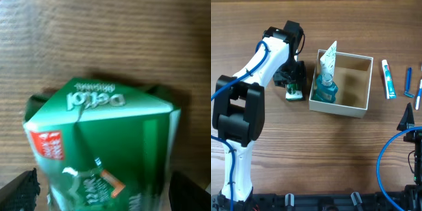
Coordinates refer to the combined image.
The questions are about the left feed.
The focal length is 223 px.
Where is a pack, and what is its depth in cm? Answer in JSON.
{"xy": [104, 144], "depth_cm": 7.9}
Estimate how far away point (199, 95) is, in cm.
10.5
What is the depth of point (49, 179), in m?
0.087
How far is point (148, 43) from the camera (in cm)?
9.2
